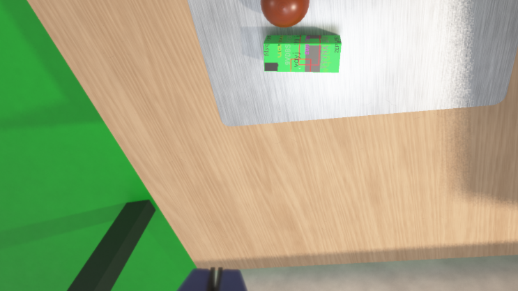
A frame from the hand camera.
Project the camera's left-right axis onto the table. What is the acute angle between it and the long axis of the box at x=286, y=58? about 2°
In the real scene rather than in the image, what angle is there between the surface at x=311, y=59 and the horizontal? about 0°
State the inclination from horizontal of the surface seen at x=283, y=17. about 24°
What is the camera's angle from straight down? about 36°
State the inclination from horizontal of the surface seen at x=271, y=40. about 89°
